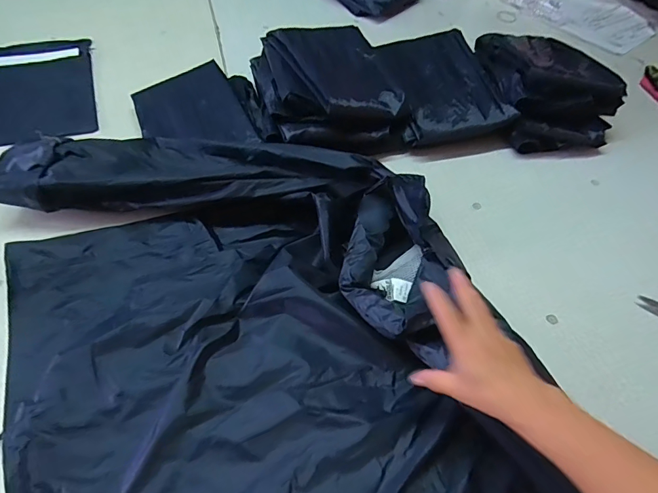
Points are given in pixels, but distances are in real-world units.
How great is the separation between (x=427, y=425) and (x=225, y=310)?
282mm

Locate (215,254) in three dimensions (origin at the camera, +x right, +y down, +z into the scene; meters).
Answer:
(-0.161, 0.011, 0.583)

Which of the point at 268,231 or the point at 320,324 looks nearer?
the point at 320,324

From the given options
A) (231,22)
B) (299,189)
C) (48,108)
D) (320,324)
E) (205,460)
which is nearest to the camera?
(205,460)

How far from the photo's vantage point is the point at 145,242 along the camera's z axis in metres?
0.59

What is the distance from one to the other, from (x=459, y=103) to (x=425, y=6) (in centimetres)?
53.2

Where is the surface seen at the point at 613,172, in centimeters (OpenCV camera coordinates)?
(52.0, -13.5, 74.6)

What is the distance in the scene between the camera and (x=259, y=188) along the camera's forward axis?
60.0cm

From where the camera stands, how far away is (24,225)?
61.4cm

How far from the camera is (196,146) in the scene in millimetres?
675

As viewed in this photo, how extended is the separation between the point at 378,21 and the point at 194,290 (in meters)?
0.89

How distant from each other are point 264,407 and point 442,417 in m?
0.20

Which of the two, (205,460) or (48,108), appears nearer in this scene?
(205,460)

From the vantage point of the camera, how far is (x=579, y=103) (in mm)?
730

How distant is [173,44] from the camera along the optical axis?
94.9cm

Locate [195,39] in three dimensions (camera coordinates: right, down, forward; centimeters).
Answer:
(-31.6, -49.2, 96.8)

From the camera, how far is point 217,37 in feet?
3.20

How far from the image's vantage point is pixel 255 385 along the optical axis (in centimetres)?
47.6

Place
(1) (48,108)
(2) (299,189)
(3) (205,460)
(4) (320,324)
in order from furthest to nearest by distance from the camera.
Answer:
(1) (48,108)
(2) (299,189)
(4) (320,324)
(3) (205,460)

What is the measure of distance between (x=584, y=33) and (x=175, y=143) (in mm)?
1097

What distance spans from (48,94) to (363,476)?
0.91 m

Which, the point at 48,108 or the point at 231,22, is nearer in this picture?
the point at 48,108

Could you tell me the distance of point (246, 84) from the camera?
2.562 ft
